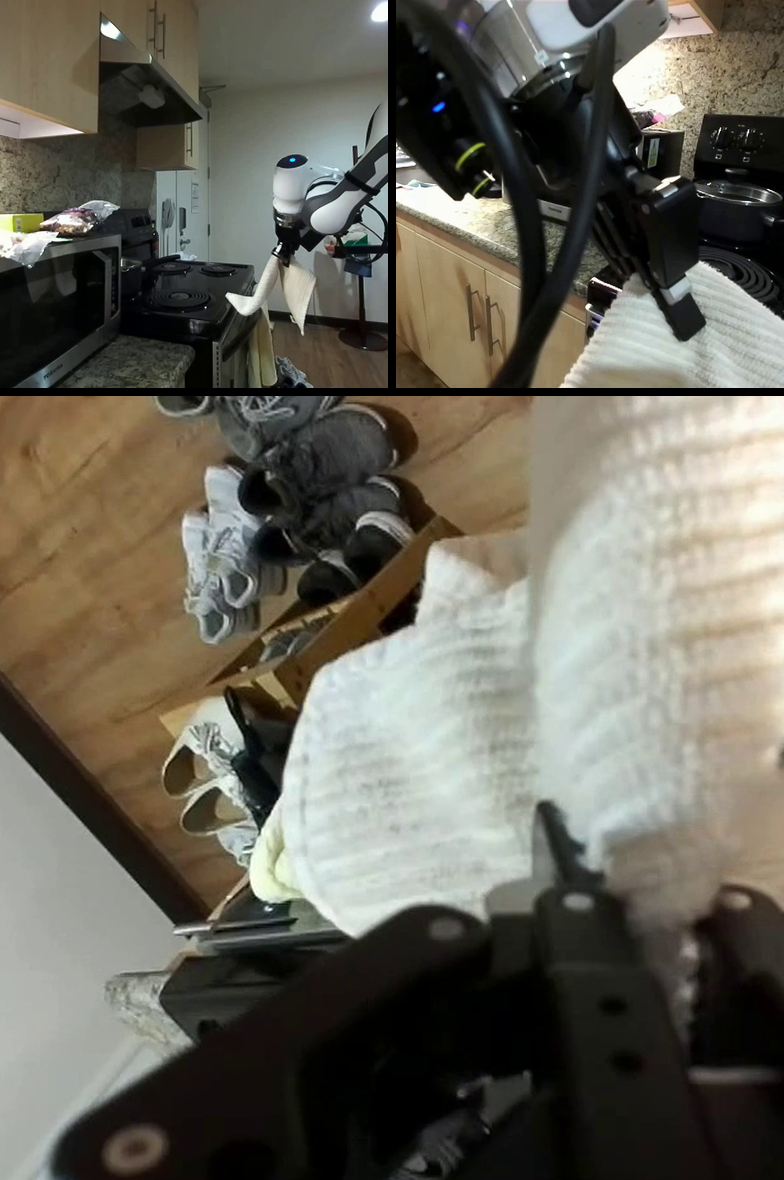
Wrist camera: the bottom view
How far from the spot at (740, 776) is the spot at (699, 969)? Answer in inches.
I get 1.1 inches.
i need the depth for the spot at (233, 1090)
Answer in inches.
Looks like 3.7 inches.
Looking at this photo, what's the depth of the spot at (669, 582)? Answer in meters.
0.131 meters or so.
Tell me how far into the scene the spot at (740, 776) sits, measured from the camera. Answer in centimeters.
Looks like 13.4 centimeters.
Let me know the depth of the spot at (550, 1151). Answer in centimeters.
Looks like 8.6 centimeters.
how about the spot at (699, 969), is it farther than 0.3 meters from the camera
no
